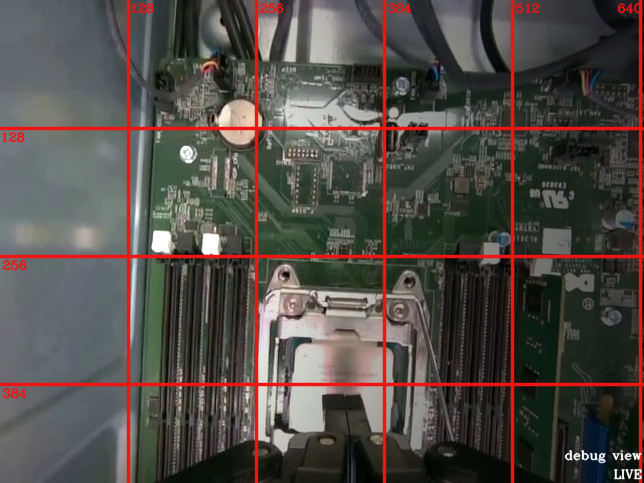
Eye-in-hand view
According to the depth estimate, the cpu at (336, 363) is 0.172 metres from the camera.
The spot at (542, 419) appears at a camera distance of 0.153 metres.
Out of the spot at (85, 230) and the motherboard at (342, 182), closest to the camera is the spot at (85, 230).
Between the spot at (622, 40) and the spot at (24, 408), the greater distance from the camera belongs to the spot at (622, 40).
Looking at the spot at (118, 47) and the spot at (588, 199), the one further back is the spot at (588, 199).
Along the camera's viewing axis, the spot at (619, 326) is 0.179 metres out.
